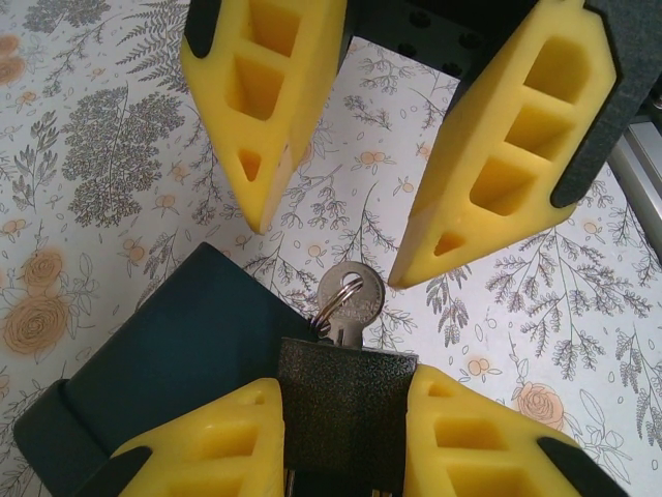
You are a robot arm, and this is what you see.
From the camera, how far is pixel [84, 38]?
41.1 cm
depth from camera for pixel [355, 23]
12.3 cm
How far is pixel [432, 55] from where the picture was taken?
12.6 cm
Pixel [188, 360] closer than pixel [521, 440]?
No
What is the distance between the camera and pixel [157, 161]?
33.2 cm
